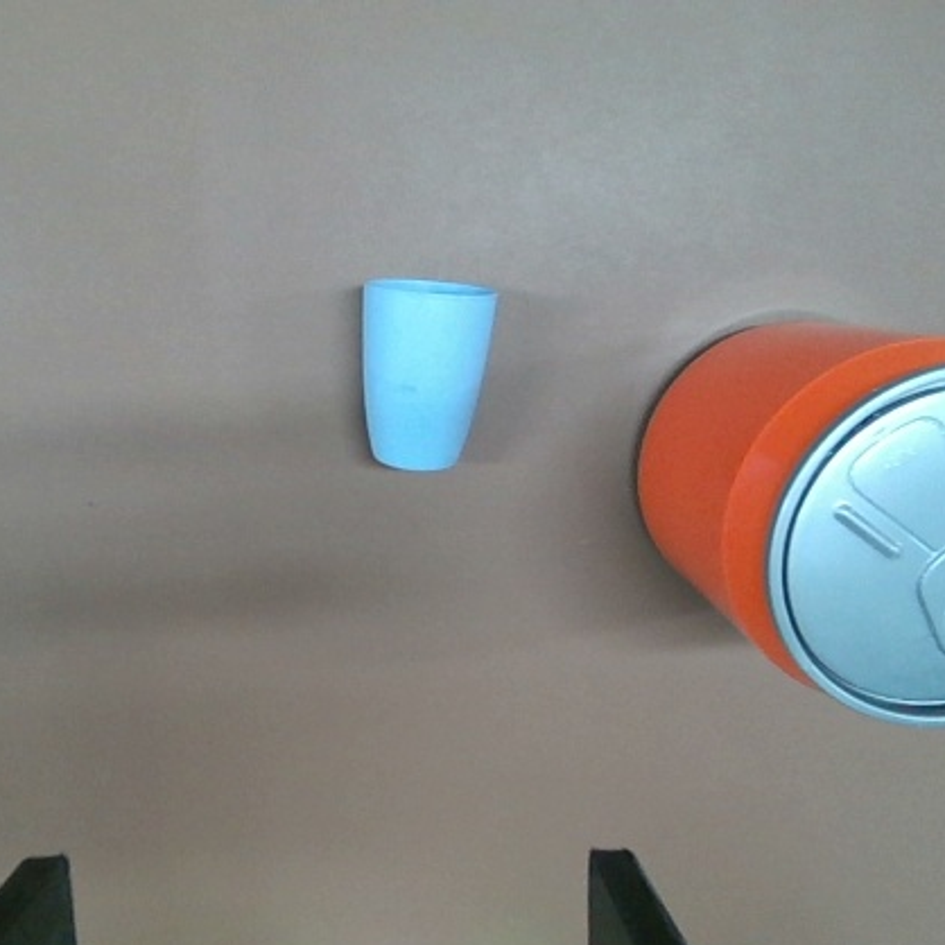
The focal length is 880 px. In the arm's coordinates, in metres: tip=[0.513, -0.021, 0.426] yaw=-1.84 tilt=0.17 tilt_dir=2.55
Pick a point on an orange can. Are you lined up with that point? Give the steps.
Orange can: at (885, 498)
Where the gripper would land: (398, 470)
Offset right in the image ≈ 0.211 m
Offset up in the image ≈ 0.019 m, ignoring height (the point only appears below the landing spot because of the viewpoint)
Image right, in the arm's axes = (cos(yaw), sin(yaw)) = (cos(-1.84), sin(-1.84)) = (-0.266, -0.964)
Image up, in the arm's axes = (-sin(yaw), cos(yaw)) = (0.964, -0.266)
Move = offset right × image right + offset up × image up = 0.211 × (-0.266, -0.964) + 0.019 × (0.964, -0.266) = (-0.038, -0.208) m
Target = tip + move = (0.513, -0.021) + (-0.038, -0.208) = (0.475, -0.229) m
Distance to move = √((-0.038)² + (-0.208)²) = 0.211 m
Lined up (within 0.02 m)? 0.211 ≥ 0.02, so no
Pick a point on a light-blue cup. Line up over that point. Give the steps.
Light-blue cup: at (426, 328)
Where the gripper would land: (398, 470)
Offset right in the image ≈ 0.017 m
Offset up in the image ≈ 0.086 m
Image right, in the arm's axes = (cos(yaw), sin(yaw)) = (cos(-1.84), sin(-1.84)) = (-0.266, -0.964)
Image up, in the arm's axes = (-sin(yaw), cos(yaw)) = (0.964, -0.266)
Move = offset right × image right + offset up × image up = 0.017 × (-0.266, -0.964) + 0.086 × (0.964, -0.266) = (0.078, -0.039) m
Target = tip + move = (0.513, -0.021) + (0.078, -0.039) = (0.591, -0.060) m
Distance to move = √(0.078² + (-0.039)²) = 0.087 m
Lined up before moving (within 0.02 m)? 0.087 ≥ 0.02, so no
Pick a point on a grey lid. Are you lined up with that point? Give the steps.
Grey lid: at (939, 541)
Where the gripper would land: (398, 470)
Offset right in the image ≈ 0.236 m
Offset up in the image ≈ 0.001 m
Image right, in the arm's axes = (cos(yaw), sin(yaw)) = (cos(-1.84), sin(-1.84)) = (-0.266, -0.964)
Image up, in the arm's axes = (-sin(yaw), cos(yaw)) = (0.964, -0.266)
Move = offset right × image right + offset up × image up = 0.236 × (-0.266, -0.964) + 0.001 × (0.964, -0.266) = (-0.062, -0.228) m
Target = tip + move = (0.513, -0.021) + (-0.062, -0.228) = (0.451, -0.249) m
Distance to move = √((-0.062)² + (-0.228)²) = 0.236 m
Lined up (within 0.02 m)? 0.236 ≥ 0.02, so no
